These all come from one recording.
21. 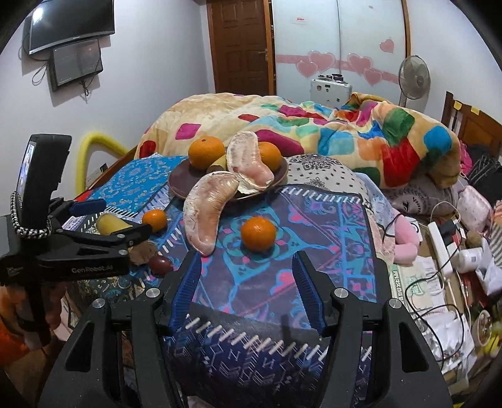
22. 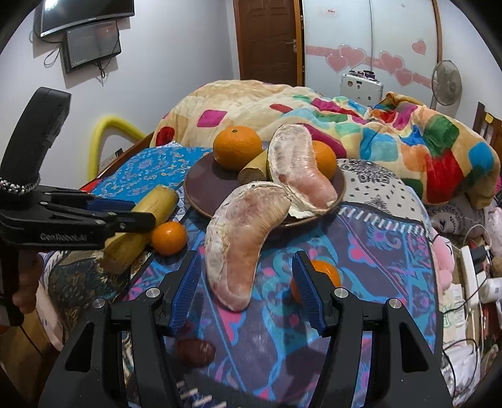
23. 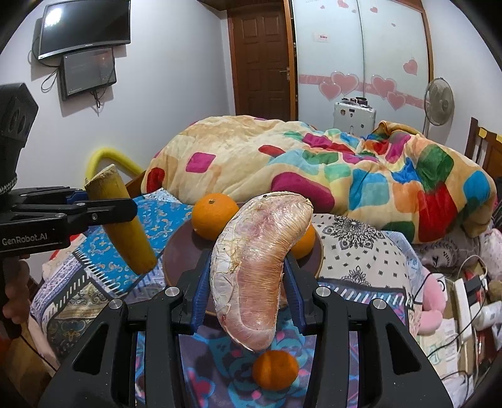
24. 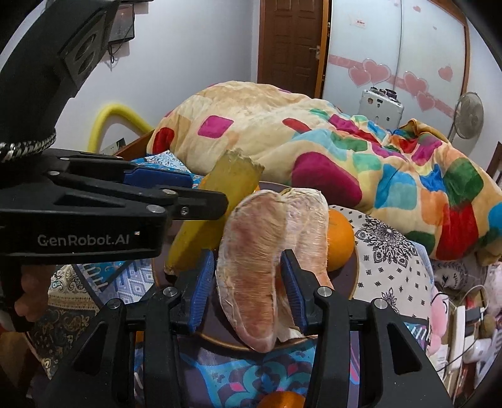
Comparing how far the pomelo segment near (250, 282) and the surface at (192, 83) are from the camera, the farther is the surface at (192, 83).
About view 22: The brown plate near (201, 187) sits 228 mm from the camera.
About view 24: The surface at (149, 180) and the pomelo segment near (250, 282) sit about 101 mm from each other.
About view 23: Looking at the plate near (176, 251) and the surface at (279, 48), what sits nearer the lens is the plate near (176, 251).
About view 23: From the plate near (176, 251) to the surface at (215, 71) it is 2574 mm.
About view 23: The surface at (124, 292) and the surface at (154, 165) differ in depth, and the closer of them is the surface at (124, 292).
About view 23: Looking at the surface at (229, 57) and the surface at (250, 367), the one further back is the surface at (229, 57).
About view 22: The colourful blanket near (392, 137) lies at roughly 419 mm from the camera.
